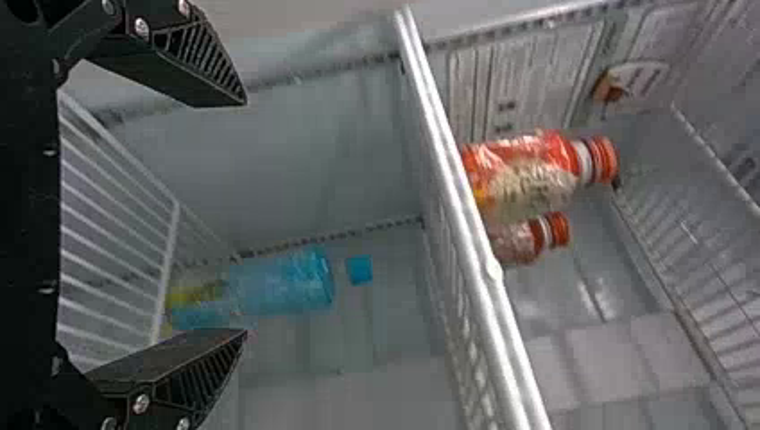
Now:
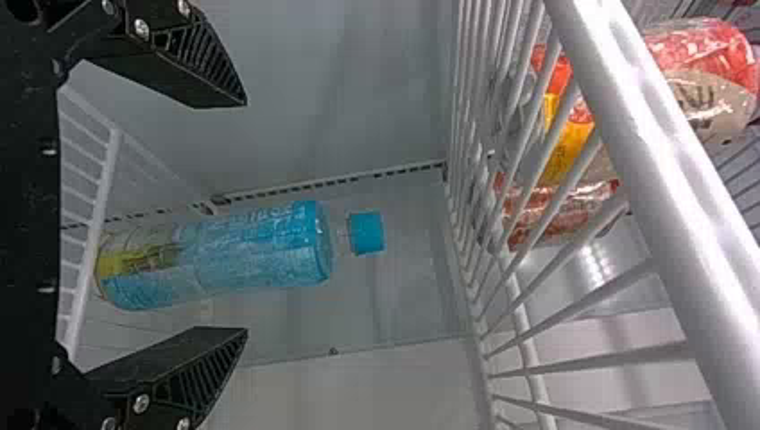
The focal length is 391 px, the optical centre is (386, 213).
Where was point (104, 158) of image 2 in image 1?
[170, 223]
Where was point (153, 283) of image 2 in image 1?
[206, 310]
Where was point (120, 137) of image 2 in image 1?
[181, 208]
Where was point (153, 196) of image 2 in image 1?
[197, 250]
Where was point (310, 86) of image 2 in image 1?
[317, 166]
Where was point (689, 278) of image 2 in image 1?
[459, 256]
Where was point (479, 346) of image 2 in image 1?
[454, 361]
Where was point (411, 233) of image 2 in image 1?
[399, 274]
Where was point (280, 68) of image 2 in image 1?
[295, 155]
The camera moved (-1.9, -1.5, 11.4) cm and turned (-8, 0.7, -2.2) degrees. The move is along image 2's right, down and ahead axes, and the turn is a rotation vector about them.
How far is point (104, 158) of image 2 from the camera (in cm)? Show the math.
In image 1: (170, 223)
Lens distortion: small
With the camera's turn undone = (170, 223) rotated by (8, -0.7, 2.2) degrees = (163, 160)
Disparity in x = 163 - 104 = 59 px
Pixels from centre = 163 - 386 = -223 px
Depth = (focal length * move right - pixels from centre * move ahead) / disparity = (391 * (-1.9) - (-223) * 11.4) / 59 = (-742.9 - (-2542.2)) / 59 = 1799.3 / 59 = 30.5 cm
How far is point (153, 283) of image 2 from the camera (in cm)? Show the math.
In image 1: (206, 310)
Lens distortion: small
With the camera's turn undone = (206, 310) rotated by (8, -0.7, 2.2) degrees = (202, 247)
Disparity in x = 202 - 153 = 49 px
Pixels from centre = 202 - 386 = -184 px
Depth = (focal length * move right - pixels from centre * move ahead) / disparity = (391 * (-1.9) - (-184) * 11.4) / 49 = (-742.9 - (-2097.6)) / 49 = 1354.7 / 49 = 27.6 cm
